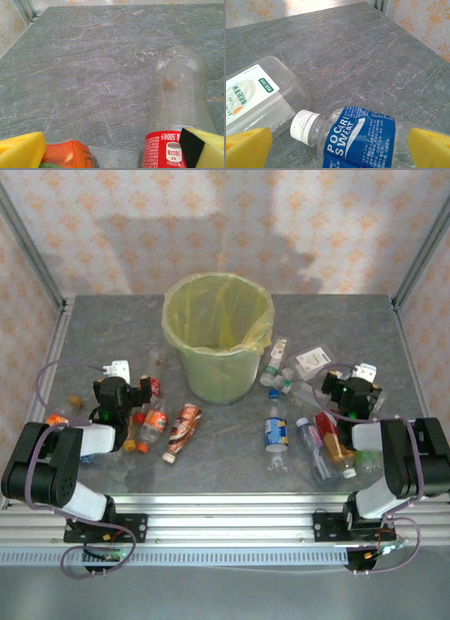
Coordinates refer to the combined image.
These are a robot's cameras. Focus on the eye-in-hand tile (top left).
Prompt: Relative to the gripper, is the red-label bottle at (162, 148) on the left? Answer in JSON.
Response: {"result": false}

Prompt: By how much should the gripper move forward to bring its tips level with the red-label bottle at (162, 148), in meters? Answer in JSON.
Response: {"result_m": 0.007}

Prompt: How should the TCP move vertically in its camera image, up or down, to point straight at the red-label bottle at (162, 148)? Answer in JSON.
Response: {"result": "down"}

